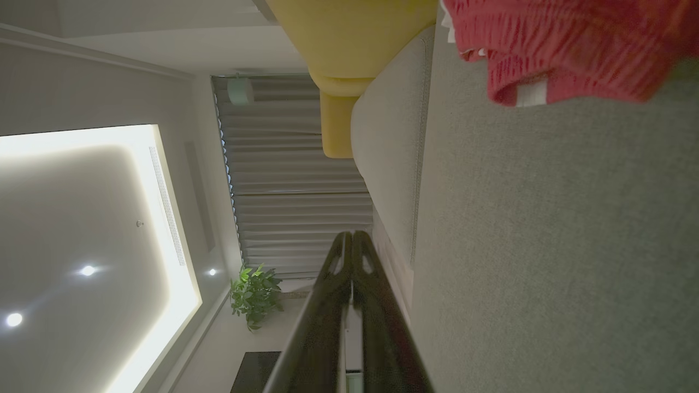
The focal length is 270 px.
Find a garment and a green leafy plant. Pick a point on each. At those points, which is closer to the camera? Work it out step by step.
Garment: pixel (562, 48), depth ≈ 8.8 cm
Green leafy plant: pixel (254, 295), depth ≈ 346.4 cm
Depths: 8.8 < 346.4
Closer to the camera: garment
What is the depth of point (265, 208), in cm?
396.7
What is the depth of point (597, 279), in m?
0.12
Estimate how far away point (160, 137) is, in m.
2.69
